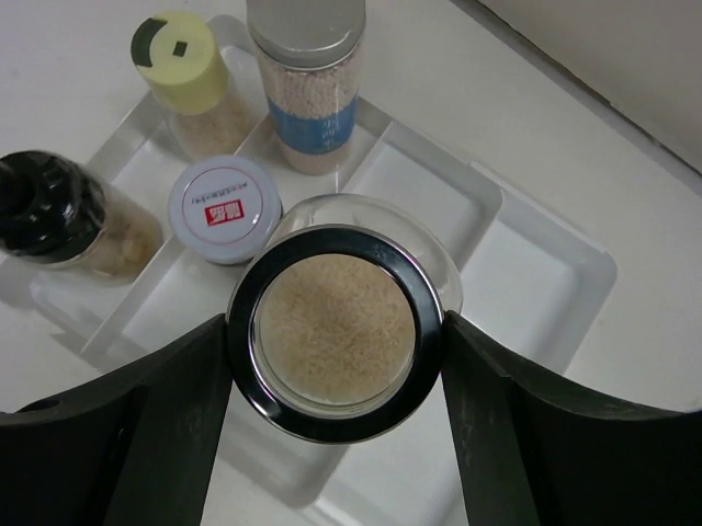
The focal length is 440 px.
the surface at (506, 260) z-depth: 34.5 cm.
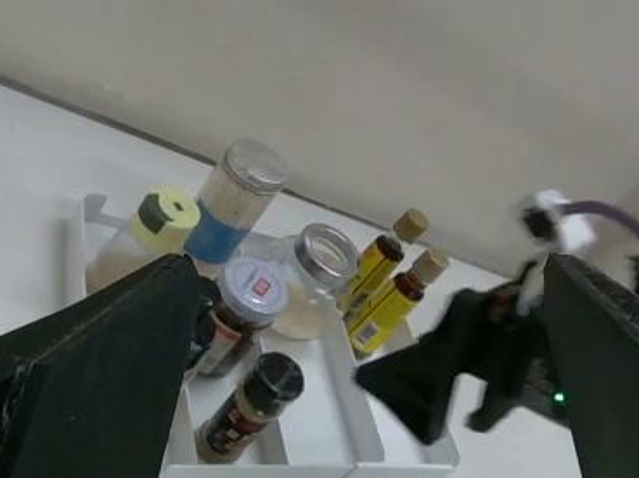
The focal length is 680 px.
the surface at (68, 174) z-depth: 69.0 cm.
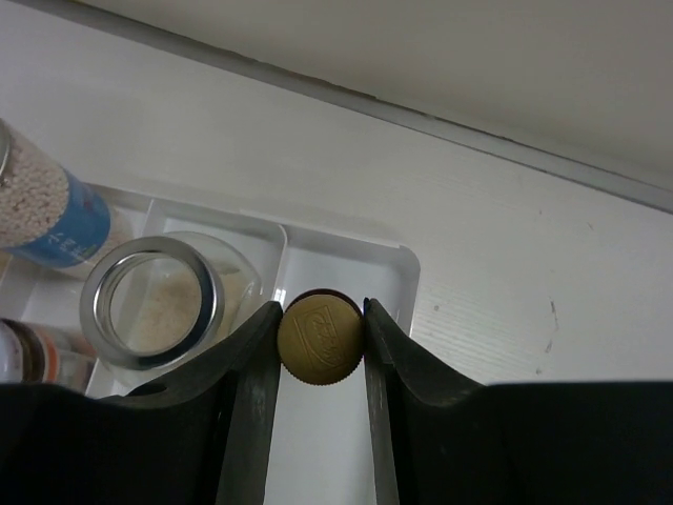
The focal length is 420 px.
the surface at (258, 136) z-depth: 35.8 cm.
